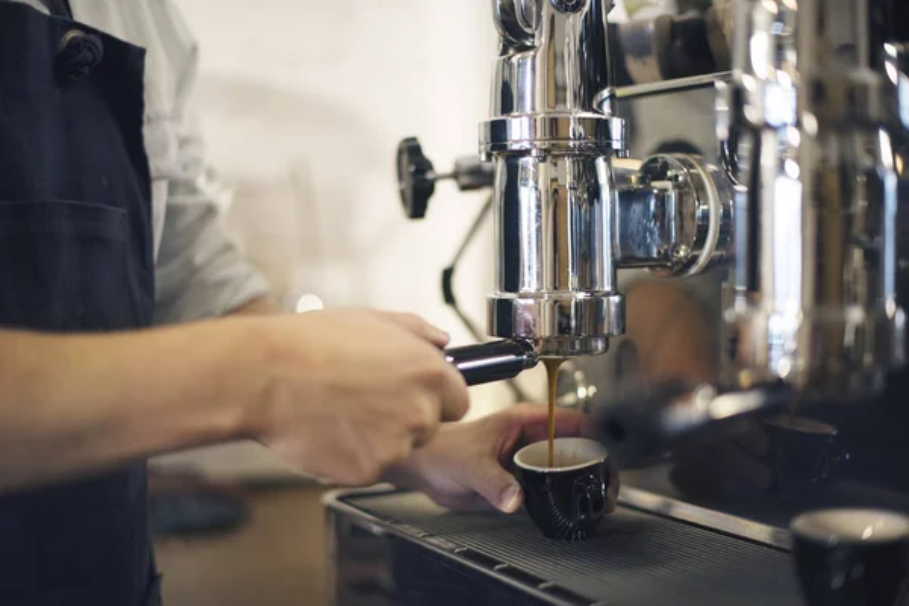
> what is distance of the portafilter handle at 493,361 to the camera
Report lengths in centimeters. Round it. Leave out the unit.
94
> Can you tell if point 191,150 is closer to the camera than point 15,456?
nope
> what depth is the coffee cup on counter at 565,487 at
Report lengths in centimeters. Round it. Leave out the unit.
102
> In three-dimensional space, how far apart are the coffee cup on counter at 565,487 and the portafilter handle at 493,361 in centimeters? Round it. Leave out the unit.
12
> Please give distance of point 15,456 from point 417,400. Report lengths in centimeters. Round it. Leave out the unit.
21
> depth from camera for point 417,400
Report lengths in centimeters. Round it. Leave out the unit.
89
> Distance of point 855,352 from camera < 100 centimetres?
yep
